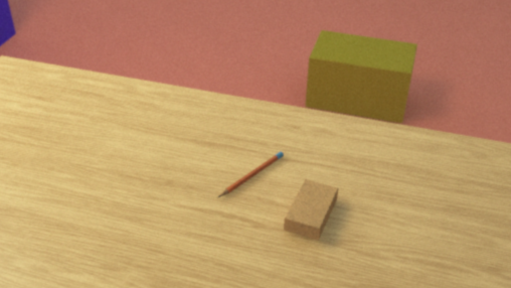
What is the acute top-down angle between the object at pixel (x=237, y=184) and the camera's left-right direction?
47°
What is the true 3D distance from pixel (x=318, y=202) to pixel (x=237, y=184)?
0.108 meters
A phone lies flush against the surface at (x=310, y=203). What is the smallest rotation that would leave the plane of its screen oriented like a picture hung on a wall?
90°
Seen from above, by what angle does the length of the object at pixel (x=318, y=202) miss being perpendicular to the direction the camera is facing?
68°
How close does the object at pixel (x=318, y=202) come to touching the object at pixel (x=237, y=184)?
0.062 meters
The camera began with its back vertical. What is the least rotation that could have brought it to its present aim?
37°
